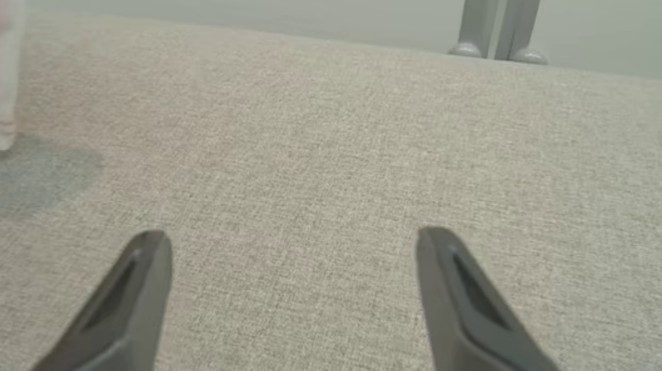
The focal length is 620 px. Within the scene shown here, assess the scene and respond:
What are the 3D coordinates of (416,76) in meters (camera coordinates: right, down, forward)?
(0.051, -0.065, 0.379)

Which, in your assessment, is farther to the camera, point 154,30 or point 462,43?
point 462,43

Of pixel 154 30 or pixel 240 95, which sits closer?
pixel 240 95

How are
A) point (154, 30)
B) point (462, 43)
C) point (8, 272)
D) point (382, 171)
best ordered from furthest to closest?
point (462, 43) > point (154, 30) > point (382, 171) > point (8, 272)

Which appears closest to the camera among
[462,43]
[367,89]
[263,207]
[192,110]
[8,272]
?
[8,272]

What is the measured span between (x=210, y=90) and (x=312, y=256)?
146mm

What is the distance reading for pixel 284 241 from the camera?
0.801ft

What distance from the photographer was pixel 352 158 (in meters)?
0.293

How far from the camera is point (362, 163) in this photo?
290 mm

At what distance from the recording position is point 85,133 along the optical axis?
302 millimetres

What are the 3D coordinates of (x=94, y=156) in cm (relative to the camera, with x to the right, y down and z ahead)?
(-11.3, -1.4, 28.6)

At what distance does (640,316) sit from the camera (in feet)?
0.734

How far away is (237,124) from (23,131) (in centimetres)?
10.9

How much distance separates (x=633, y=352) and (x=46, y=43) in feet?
1.228

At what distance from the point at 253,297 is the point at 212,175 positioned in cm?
7.7

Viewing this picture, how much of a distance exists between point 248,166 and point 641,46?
1.853 ft

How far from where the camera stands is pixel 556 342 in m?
0.213

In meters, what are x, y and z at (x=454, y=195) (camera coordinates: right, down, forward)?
(0.053, 0.005, 0.273)

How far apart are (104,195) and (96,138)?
0.049 metres

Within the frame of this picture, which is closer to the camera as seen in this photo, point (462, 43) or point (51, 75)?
point (51, 75)

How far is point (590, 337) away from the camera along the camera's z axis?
215mm

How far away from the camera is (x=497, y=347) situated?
8.2 cm

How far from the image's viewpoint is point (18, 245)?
0.237m
